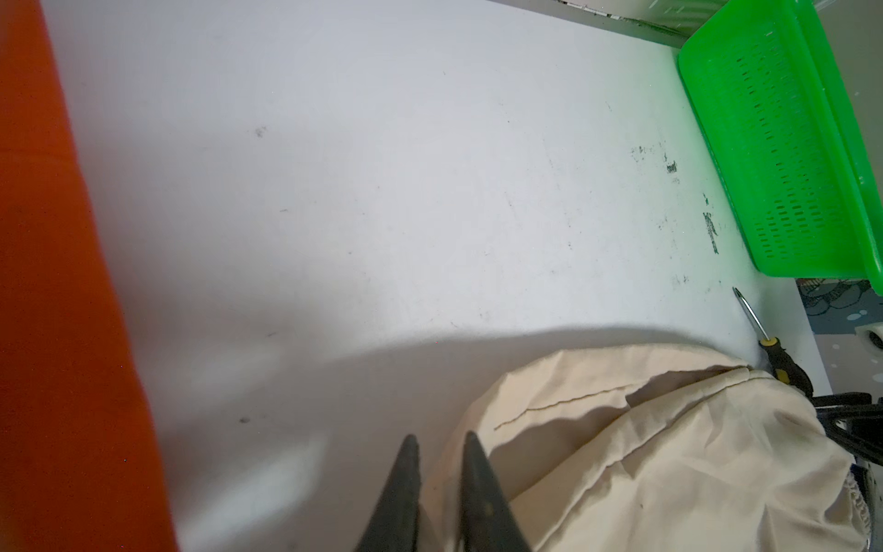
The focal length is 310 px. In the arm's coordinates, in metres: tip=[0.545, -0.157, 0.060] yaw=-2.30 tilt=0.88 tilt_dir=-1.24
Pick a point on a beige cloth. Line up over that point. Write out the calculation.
Beige cloth: pixel (688, 418)
Where the gripper would land: (386, 425)
Gap right in the image: about 0.200 m
Gap up in the image: about -0.011 m, ignoring height (the point only appears above the landing spot because of the viewpoint)
Image right, in the arm's axes = (cos(yaw), sin(yaw)) = (cos(-2.30), sin(-2.30)) = (-0.666, -0.746)
Image up, in the arm's axes = (-sin(yaw), cos(yaw)) = (0.746, -0.666)
Move = gap right * image right + gap up * image up = 0.200 * (-0.666, -0.746) + (-0.011) * (0.746, -0.666) = (-0.141, -0.142) m
Goal = tip + move = (0.545, -0.157) + (-0.141, -0.142) = (0.404, -0.299) m
Distance to move = sqrt((-0.141)^2 + (-0.142)^2) = 0.200 m
Lined up before the move (within 0.02 m)? 0.200 >= 0.02, so no
